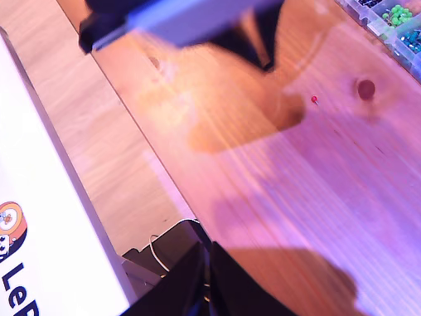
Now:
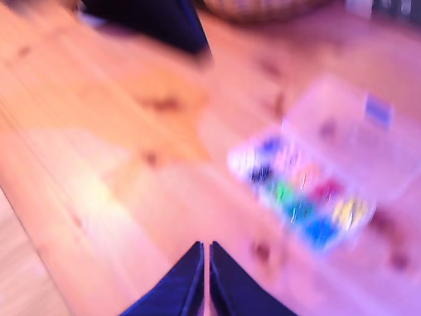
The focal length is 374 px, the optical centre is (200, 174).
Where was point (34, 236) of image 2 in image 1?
[113, 78]
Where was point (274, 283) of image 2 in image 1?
[378, 122]
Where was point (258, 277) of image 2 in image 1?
[358, 116]
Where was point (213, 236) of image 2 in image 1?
[308, 75]
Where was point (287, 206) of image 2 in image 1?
[403, 33]
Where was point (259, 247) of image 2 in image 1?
[362, 84]
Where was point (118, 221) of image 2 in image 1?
[198, 61]
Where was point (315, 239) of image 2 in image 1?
out of view
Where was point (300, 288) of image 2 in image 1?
[410, 127]
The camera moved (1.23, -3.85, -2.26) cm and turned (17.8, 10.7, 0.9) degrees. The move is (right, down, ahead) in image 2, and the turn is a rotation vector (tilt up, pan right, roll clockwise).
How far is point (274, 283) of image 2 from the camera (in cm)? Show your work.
In image 1: (378, 122)
Lens distortion: small
Corrected for the turn = (378, 122) rotated by (-17.8, -10.7, -0.9) degrees = (299, 237)
Disparity in y = 237 - 283 = -46 px
Pixels from centre = 237 - 174 = 63 px
Depth = (focal length * move down - pixels from centre * move ahead) / disparity = (374 * (-3.85) - 63 * (-2.26)) / (-46) = (-1439.9 - (-142.38)) / (-46) = -1297.52 / (-46) = 28.2 cm
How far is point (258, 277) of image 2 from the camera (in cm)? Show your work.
In image 1: (358, 116)
Lens distortion: small
Corrected for the turn = (358, 116) rotated by (-17.8, -10.7, -0.9) degrees = (280, 232)
Disparity in y = 232 - 277 = -45 px
Pixels from centre = 232 - 174 = 58 px
Depth = (focal length * move down - pixels from centre * move ahead) / disparity = (374 * (-3.85) - 58 * (-2.26)) / (-45) = (-1439.9 - (-131.08)) / (-45) = -1308.82 / (-45) = 29.1 cm
